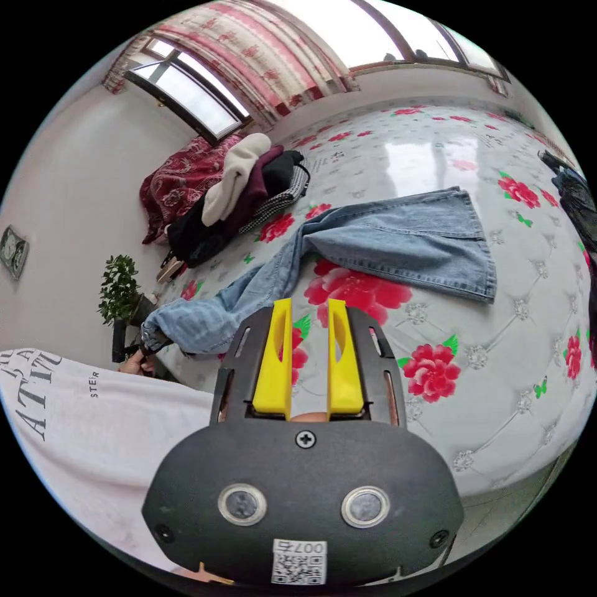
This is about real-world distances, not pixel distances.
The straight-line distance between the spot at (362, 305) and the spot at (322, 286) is 0.08 metres.
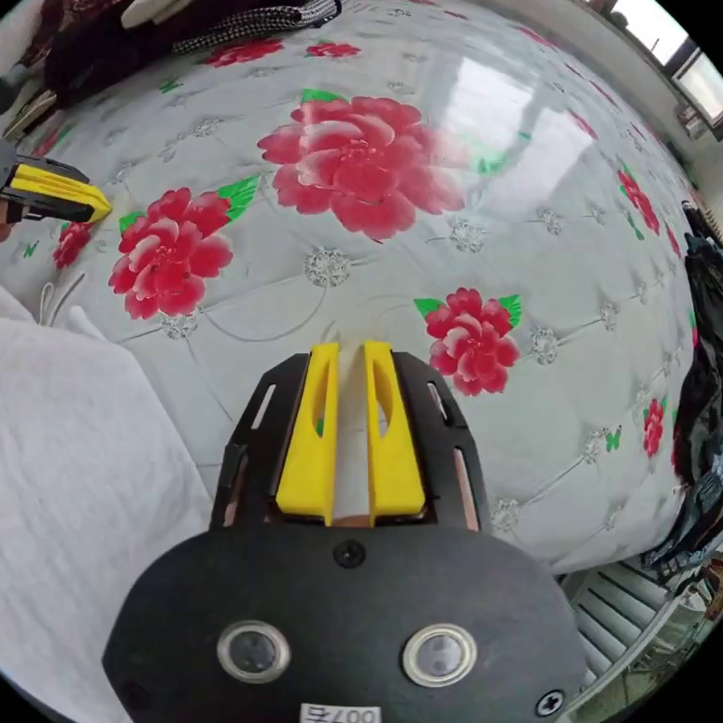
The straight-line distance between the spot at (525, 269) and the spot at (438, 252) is 0.08 metres.
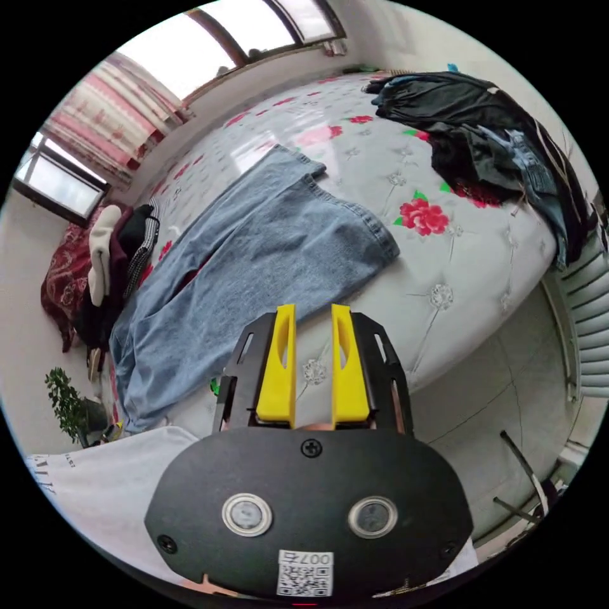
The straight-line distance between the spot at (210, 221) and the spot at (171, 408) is 0.41 metres.
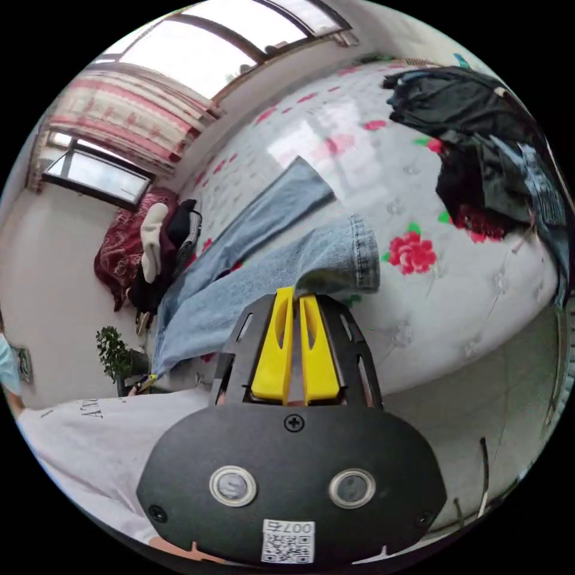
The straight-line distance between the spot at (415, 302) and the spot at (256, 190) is 0.52 metres.
